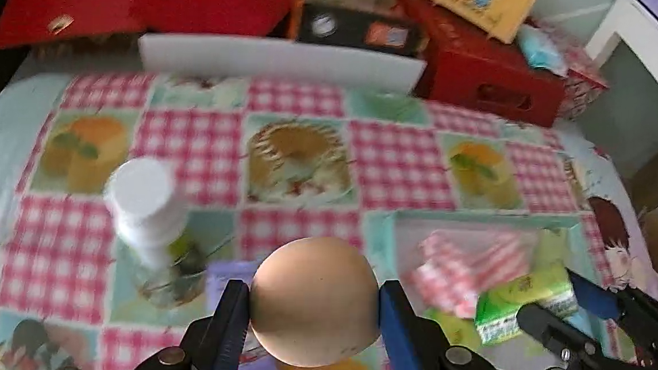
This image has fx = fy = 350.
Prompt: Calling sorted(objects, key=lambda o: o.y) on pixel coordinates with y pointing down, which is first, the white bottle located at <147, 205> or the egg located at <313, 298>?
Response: the white bottle

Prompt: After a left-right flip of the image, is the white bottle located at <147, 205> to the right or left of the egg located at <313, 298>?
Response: right

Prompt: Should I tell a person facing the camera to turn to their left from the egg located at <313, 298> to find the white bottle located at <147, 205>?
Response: no

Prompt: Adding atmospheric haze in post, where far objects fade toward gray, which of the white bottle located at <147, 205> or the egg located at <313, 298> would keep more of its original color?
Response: the egg

